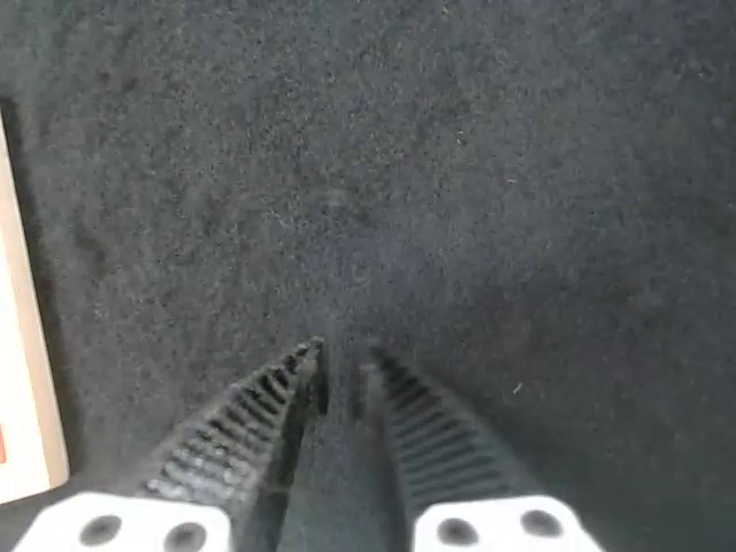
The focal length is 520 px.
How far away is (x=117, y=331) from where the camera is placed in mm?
149

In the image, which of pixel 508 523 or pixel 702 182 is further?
pixel 702 182

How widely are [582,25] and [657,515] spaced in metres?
0.128

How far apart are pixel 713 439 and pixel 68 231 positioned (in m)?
0.183

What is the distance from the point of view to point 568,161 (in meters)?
0.138

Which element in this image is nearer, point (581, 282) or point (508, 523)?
point (508, 523)

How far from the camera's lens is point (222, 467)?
0.277 feet

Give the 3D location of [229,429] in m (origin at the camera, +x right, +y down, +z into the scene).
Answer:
(-0.027, 0.028, 0.094)

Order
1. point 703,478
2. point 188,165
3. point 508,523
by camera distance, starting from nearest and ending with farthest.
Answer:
point 508,523
point 703,478
point 188,165

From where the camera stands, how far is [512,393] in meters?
0.135

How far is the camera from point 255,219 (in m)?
0.146

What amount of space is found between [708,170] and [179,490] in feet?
0.458

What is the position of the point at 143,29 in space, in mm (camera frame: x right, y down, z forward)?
(-70, -73, 154)

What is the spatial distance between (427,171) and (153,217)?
0.079 m

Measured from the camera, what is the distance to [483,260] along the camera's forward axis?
0.138m

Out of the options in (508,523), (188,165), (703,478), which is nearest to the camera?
(508,523)

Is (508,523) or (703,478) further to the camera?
(703,478)

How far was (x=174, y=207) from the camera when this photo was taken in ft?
0.490

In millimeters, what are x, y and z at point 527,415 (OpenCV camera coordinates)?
(38, 36, 134)

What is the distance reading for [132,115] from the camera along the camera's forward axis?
0.502ft

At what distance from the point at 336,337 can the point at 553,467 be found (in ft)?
0.213

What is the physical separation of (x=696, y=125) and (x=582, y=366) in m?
0.069

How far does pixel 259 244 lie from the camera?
0.478 ft
